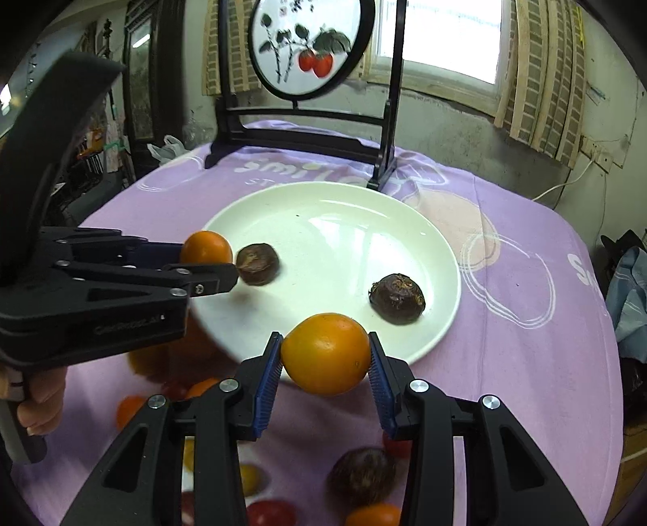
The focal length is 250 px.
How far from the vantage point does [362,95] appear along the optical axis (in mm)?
795

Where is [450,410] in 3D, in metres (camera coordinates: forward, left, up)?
(0.061, -0.038, -0.042)

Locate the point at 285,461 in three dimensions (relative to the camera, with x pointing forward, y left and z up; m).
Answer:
(0.130, 0.026, -0.123)

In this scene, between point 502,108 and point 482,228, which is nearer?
point 482,228

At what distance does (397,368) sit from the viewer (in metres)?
0.09

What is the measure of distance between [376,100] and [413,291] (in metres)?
0.93

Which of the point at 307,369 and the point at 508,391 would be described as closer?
the point at 307,369

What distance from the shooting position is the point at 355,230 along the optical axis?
11.05 inches

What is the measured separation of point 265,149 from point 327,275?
0.37 m

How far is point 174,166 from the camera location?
419mm

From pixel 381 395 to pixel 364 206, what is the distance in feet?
0.83

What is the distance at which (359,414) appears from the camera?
15.6cm

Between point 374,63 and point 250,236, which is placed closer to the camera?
point 250,236

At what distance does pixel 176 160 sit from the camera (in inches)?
17.29

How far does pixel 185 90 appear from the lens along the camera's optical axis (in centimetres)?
102.8

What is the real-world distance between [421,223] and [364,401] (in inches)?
7.71

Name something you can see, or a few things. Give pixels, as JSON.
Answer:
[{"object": "curtained window", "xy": [445, 41]}, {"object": "painted persimmon screen", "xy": [307, 53]}]

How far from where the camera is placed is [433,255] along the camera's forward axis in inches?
9.43
